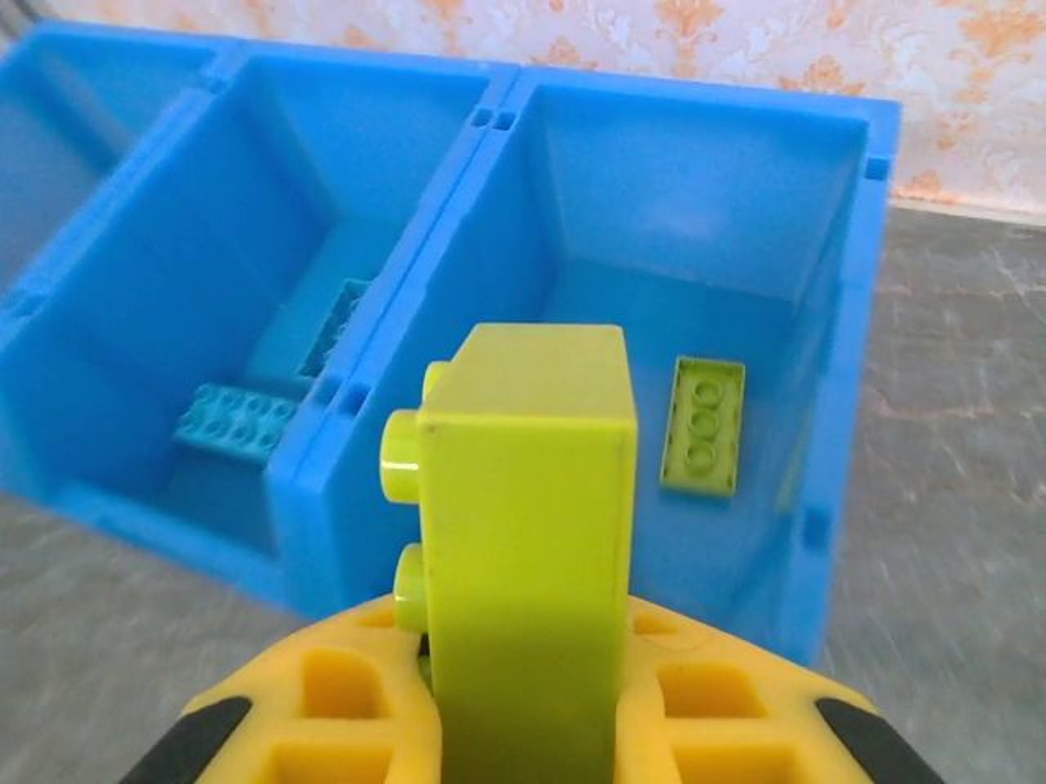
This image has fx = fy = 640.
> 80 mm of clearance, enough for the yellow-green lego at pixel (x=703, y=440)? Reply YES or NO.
YES
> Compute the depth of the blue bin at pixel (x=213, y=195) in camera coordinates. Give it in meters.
It's about 0.313 m away.
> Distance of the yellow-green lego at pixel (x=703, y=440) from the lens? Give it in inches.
Maybe 11.2 in.
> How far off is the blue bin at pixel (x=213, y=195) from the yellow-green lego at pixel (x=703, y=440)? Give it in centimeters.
Somewhere around 26.3 cm.
